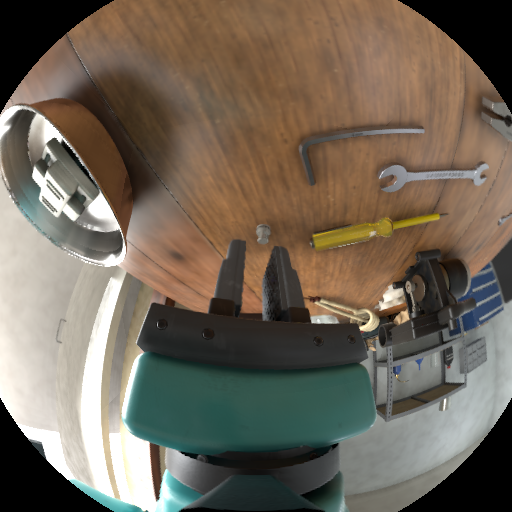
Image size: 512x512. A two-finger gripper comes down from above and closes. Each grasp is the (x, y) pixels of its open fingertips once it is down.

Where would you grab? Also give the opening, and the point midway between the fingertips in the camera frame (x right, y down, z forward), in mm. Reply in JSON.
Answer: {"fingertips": [[362, 204], [365, 243]], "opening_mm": 47, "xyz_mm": [81, -22, 113]}

